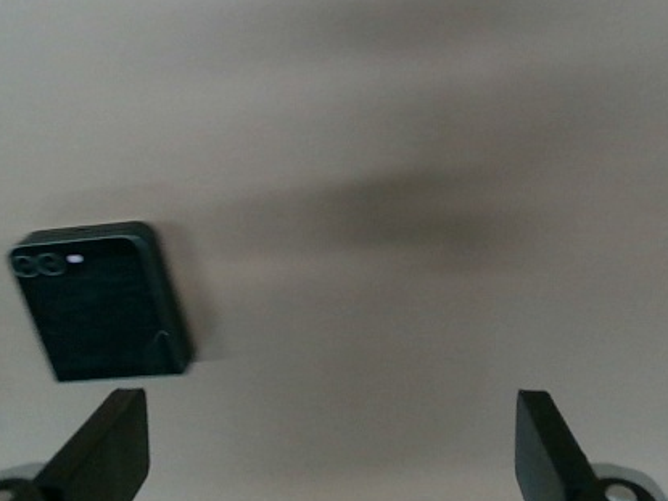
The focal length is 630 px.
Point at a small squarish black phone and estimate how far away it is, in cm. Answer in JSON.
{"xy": [100, 302], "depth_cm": 30.6}
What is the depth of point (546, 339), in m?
0.310
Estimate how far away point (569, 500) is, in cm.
11.1
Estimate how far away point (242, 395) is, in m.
0.340
